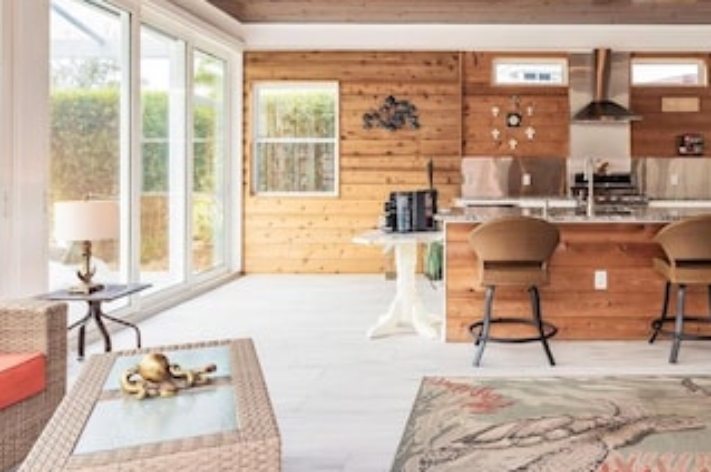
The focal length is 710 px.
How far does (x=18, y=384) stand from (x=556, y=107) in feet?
20.3

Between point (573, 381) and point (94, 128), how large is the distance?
3.78 m

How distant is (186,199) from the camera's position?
7.07 meters

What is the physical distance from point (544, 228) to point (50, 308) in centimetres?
261

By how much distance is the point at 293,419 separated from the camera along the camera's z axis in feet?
11.9

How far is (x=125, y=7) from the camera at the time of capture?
5.75 m

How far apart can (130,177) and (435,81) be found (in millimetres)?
3611

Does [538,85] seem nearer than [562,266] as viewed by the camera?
No

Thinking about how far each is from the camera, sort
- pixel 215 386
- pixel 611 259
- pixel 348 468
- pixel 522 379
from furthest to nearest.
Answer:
pixel 611 259, pixel 522 379, pixel 348 468, pixel 215 386

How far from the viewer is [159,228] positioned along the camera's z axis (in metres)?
6.62

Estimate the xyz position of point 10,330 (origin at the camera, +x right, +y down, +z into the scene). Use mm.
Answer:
(-1324, 357, 3134)

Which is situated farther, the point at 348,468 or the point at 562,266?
the point at 562,266

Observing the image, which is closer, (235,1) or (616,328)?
(616,328)

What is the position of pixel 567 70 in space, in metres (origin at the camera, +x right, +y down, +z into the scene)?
(2.39, -1.87, 7.60)

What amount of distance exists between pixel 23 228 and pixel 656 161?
6.14 m

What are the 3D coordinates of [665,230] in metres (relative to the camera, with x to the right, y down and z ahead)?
(1.92, -0.03, 4.14)

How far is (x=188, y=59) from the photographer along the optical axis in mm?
7045

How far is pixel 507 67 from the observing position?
7.76 metres

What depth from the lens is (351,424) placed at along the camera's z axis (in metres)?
3.51

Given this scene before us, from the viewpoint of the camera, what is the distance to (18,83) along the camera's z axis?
4.52 meters

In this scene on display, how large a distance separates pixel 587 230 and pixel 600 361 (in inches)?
37.2

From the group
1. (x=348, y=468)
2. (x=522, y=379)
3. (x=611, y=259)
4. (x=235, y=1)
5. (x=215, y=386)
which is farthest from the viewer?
(x=235, y=1)

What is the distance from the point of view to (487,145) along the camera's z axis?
26.0 ft
